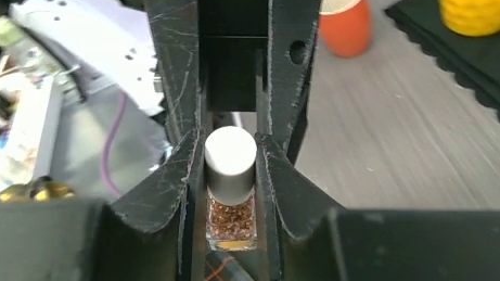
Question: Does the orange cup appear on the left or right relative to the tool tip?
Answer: Right.

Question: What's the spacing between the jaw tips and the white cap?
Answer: Around 1.0 inches.

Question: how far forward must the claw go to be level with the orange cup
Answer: Around 13.9 inches.

